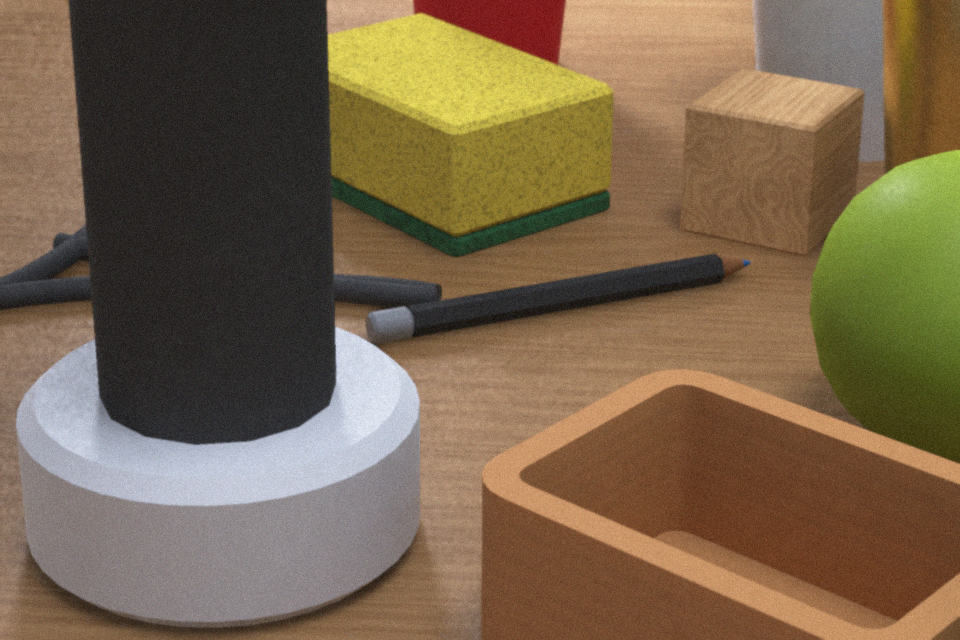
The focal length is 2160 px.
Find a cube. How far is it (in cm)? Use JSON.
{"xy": [770, 160], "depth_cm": 61.0}
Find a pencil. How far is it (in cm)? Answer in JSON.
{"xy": [549, 297], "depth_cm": 57.7}
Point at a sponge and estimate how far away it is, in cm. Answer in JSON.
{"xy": [463, 135], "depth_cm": 60.0}
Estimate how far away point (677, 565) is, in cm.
39.1
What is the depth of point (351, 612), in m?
0.448
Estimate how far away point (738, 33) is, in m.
0.807
